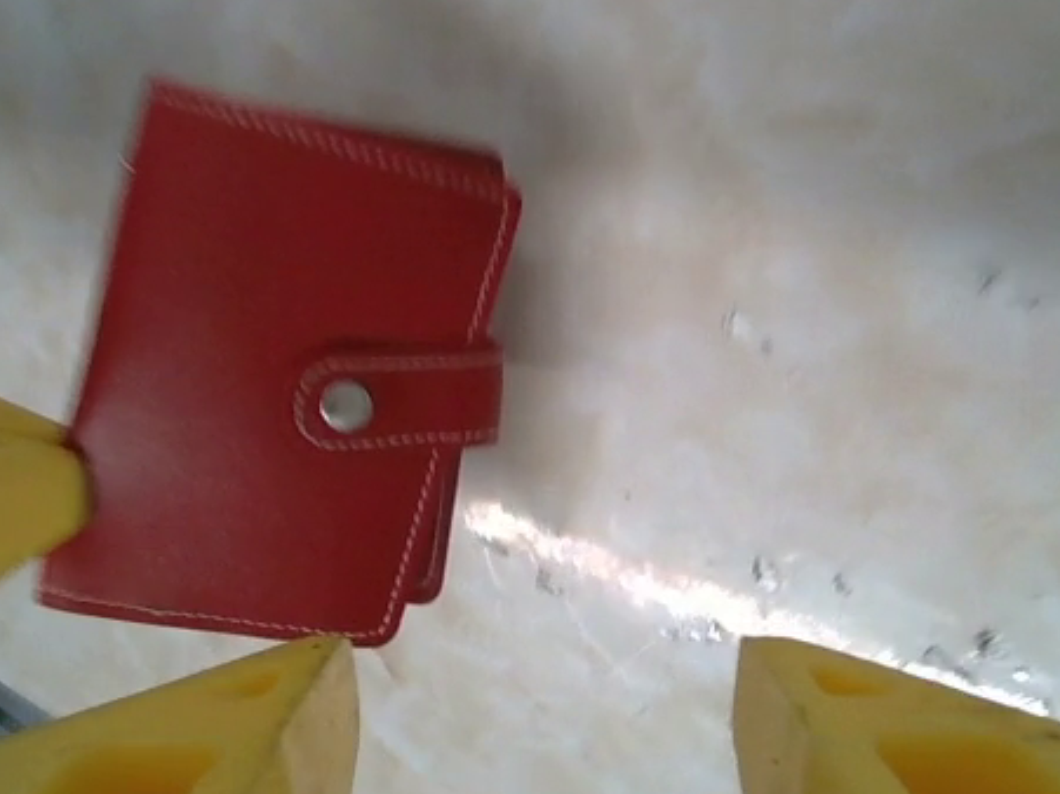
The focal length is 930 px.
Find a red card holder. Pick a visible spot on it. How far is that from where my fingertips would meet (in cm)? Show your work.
Where the fingertips would meet: at (547, 681), depth: about 9.3 cm
Red card holder: at (309, 264), depth: about 17.2 cm
Ahead = object depth - fingertip depth = 17.2 - 9.3 = 7.9 cm
Right of the fingertips: about -4.4 cm
Down from the fingertips: about -4.8 cm
Distance = sqrt(ahead^2 + right^2 + down^2) = sqrt(7.9^2 + (-4.4)^2 + (-4.8)^2) = 10.2 cm
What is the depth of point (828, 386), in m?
0.194
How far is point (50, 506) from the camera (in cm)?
17.1
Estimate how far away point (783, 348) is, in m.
0.198
